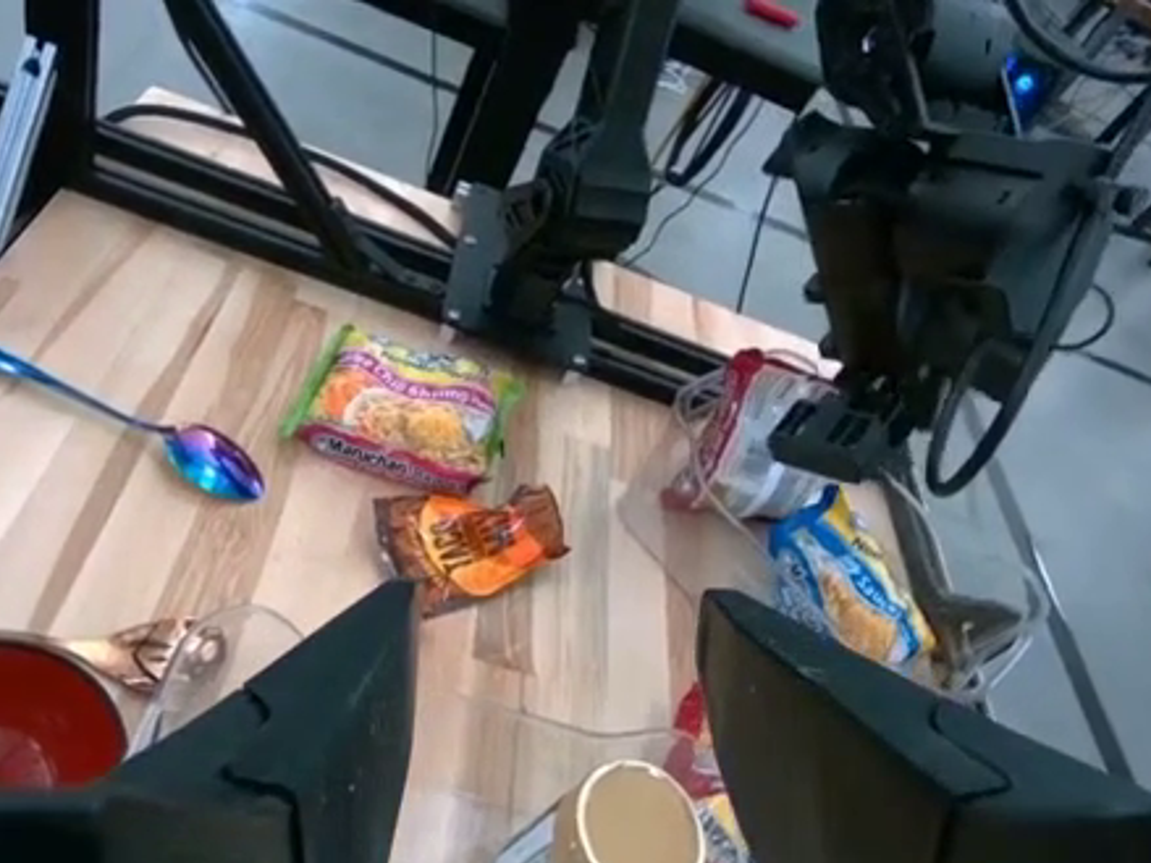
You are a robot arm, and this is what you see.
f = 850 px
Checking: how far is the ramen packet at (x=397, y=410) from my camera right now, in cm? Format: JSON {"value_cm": 55.8}
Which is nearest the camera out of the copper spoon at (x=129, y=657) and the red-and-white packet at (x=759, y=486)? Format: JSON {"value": "copper spoon"}
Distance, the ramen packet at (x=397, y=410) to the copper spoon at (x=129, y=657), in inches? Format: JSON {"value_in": 8.9}
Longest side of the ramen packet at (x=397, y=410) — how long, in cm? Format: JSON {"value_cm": 13.8}
